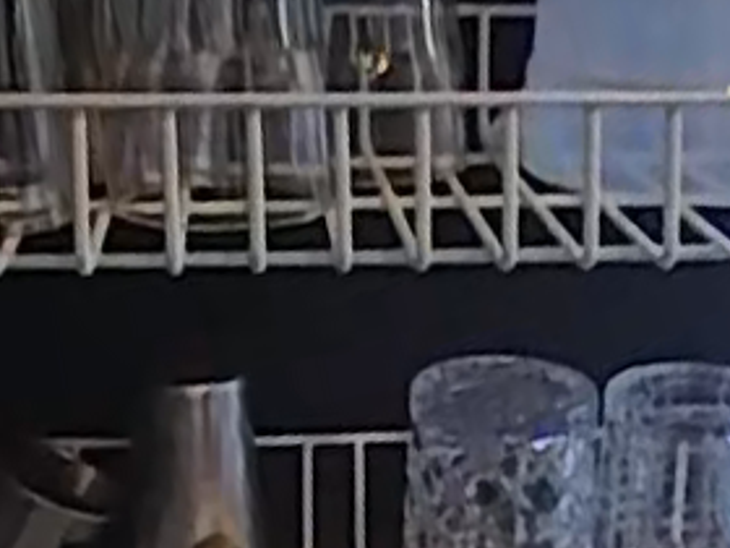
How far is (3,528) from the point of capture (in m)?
0.71

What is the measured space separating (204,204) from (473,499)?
0.19 m

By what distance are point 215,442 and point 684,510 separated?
0.678ft

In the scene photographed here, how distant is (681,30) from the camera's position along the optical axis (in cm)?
66.7

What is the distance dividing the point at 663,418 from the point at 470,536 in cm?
9.8

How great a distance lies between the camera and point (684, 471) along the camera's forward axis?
70.4cm

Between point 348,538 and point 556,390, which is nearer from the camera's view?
point 556,390

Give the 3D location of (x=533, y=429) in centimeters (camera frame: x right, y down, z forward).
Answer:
(6.9, 6.4, 66.6)

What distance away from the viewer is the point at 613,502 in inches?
27.46

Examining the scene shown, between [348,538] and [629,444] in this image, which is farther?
[348,538]

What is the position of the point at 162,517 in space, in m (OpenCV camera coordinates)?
(-0.088, 0.106, 0.709)

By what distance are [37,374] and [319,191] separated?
18.0cm

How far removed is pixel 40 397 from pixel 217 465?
0.08 metres

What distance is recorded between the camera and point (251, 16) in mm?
679

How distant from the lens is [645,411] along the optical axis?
69.9cm

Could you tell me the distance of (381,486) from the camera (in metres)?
0.74

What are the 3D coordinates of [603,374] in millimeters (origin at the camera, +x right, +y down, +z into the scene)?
(104, 44, 706)

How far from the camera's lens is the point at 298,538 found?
758 mm

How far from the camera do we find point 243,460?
2.346 ft
